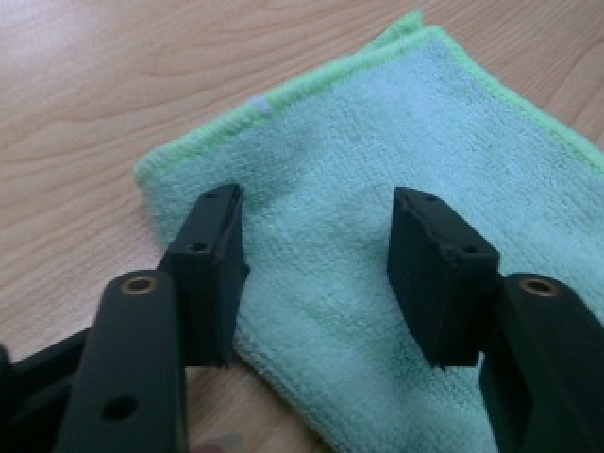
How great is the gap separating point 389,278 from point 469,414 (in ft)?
0.115

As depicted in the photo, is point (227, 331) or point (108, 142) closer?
point (227, 331)

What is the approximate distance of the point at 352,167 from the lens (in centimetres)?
12.0

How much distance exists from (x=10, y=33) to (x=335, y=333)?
13.9 cm

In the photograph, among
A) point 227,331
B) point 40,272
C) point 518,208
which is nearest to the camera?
point 227,331

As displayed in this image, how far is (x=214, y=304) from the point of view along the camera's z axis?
0.075 metres

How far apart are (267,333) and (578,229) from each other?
0.098 m

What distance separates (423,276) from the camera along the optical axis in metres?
0.083

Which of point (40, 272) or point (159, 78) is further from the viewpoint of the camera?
point (159, 78)

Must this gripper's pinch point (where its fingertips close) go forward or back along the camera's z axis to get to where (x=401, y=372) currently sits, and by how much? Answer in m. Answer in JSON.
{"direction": "back", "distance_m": 0.019}

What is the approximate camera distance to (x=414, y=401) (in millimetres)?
93

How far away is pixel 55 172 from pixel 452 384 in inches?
4.62

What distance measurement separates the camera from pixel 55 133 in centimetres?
11.8

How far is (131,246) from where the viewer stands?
0.108m

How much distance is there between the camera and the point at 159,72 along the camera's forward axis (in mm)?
133

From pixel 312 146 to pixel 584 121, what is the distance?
0.372 feet

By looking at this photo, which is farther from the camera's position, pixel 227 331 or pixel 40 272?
pixel 40 272

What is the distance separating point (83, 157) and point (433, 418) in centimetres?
11.4

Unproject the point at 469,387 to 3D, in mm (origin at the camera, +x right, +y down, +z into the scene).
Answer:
(38, 37, 95)

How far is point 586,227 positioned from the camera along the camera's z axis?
0.408 ft

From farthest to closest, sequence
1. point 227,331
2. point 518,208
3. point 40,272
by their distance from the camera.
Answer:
point 518,208 → point 40,272 → point 227,331

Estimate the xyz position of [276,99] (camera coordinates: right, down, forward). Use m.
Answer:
(-0.007, -0.037, 0.119)

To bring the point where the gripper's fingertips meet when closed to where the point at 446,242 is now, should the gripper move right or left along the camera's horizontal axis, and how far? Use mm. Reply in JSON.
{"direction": "right", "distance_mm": 21}

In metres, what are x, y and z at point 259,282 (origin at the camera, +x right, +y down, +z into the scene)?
(-0.011, 0.014, 0.101)

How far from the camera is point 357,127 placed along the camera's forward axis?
0.127 m

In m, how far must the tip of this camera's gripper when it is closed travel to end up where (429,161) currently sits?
0.044

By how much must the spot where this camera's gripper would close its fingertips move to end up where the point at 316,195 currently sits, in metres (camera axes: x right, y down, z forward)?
(-0.003, -0.016, -0.001)
